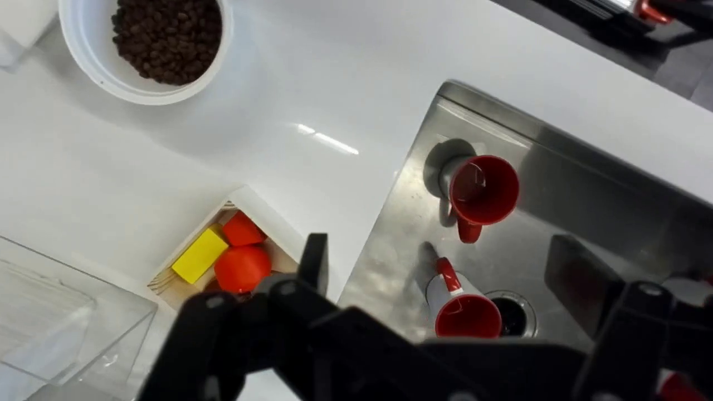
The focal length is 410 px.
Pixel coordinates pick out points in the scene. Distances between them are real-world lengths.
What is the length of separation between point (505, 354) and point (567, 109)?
408mm

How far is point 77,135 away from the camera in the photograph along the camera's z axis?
437mm

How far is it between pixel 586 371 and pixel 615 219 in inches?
23.56

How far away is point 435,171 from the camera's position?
575 mm

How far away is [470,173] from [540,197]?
0.11 meters

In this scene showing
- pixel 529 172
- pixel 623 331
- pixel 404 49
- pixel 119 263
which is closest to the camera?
pixel 623 331

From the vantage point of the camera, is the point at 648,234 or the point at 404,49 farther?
the point at 648,234

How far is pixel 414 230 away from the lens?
59.2cm

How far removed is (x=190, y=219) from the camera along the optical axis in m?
0.45

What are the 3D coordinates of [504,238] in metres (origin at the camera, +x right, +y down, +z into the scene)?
(0.210, 0.052, 0.589)

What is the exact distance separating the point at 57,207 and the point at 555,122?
0.55 metres

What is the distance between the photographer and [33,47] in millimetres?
422

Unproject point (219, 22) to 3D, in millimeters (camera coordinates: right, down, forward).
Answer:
(-137, -178, 404)

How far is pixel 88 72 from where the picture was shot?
0.38 meters

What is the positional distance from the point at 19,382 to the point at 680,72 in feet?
3.90

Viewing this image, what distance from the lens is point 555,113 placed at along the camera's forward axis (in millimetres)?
431

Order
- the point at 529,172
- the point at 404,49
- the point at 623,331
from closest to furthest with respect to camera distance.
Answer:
the point at 623,331 < the point at 404,49 < the point at 529,172

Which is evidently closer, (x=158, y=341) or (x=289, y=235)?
(x=289, y=235)

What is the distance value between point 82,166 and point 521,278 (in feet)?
1.90

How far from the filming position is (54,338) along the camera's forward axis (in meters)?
0.41

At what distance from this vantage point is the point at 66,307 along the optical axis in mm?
435

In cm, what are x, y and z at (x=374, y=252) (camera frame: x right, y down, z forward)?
(2.2, 7.3, 59.8)

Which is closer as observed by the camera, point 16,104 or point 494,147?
point 16,104
